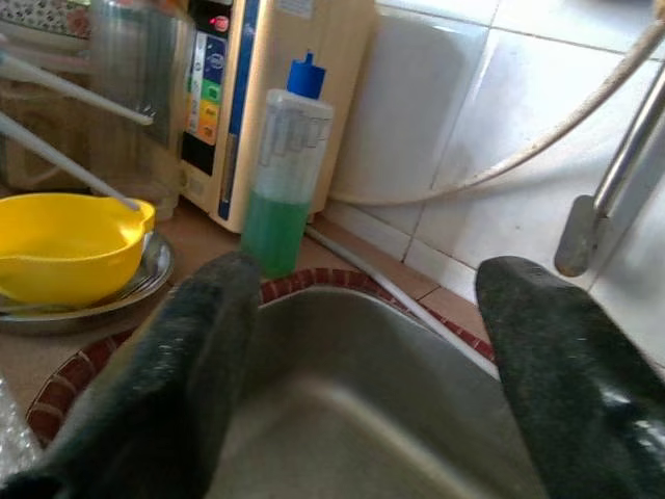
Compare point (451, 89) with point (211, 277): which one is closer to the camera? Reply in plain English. Of point (451, 89) and point (211, 277), the camera is closer to point (211, 277).
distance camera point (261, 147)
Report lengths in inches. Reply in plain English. The depth of point (261, 147) is 14.4 inches.
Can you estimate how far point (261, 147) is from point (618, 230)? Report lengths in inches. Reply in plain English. The distance of point (618, 230) from point (261, 147) is about 12.9 inches.
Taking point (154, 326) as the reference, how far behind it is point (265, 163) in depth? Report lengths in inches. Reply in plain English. Taking point (154, 326) as the reference, point (265, 163) is farther away by 12.0 inches.
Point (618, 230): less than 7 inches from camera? no
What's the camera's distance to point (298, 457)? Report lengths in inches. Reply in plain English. Point (298, 457) lies at roughly 16.6 inches from the camera.
